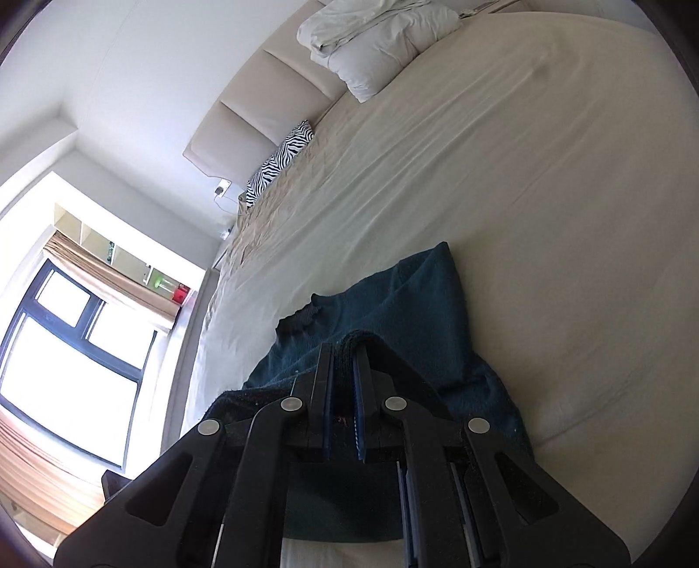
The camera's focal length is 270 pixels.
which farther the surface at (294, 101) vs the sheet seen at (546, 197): the surface at (294, 101)
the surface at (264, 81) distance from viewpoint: 1.3m
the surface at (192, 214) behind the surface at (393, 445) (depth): 2.2m
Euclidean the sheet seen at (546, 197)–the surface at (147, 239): 2.6m
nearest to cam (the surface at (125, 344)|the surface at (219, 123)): the surface at (219, 123)
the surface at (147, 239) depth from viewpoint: 1.9m
